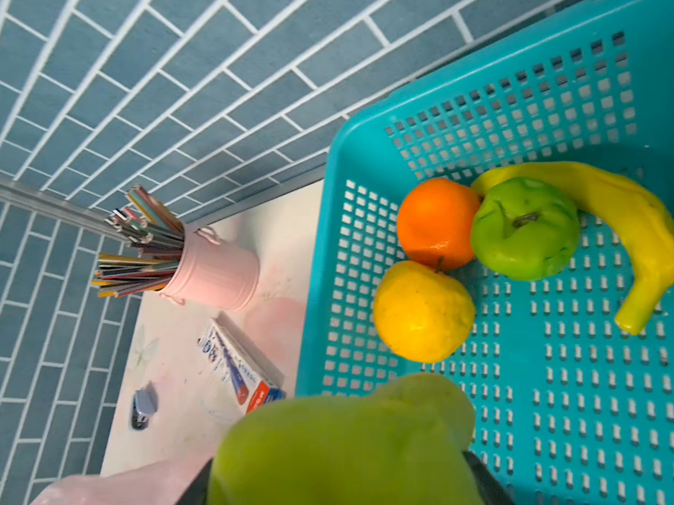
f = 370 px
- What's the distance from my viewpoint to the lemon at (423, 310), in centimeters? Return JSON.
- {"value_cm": 26.5}
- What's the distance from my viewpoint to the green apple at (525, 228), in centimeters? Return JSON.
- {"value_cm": 24.5}
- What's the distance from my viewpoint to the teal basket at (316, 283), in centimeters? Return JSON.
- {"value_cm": 30.0}
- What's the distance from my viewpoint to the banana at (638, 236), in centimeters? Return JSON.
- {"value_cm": 23.3}
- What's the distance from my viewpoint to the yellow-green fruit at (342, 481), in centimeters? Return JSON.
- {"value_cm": 6.7}
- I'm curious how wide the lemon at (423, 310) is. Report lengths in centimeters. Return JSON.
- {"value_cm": 7.3}
